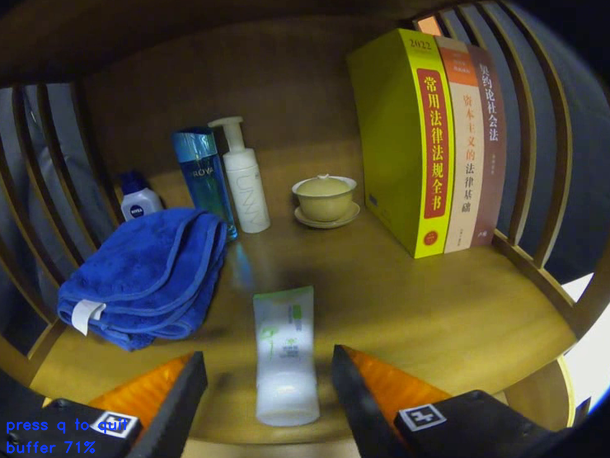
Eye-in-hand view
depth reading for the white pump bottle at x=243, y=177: 395mm
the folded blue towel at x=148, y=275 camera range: 234mm
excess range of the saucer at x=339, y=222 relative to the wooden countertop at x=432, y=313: 159mm
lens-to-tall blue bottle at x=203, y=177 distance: 357mm
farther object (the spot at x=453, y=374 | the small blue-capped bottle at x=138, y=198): the small blue-capped bottle at x=138, y=198
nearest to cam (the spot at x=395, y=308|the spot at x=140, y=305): the spot at x=140, y=305
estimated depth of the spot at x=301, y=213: 432mm
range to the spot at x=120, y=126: 355mm
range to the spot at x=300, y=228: 425mm
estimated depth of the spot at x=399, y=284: 279mm
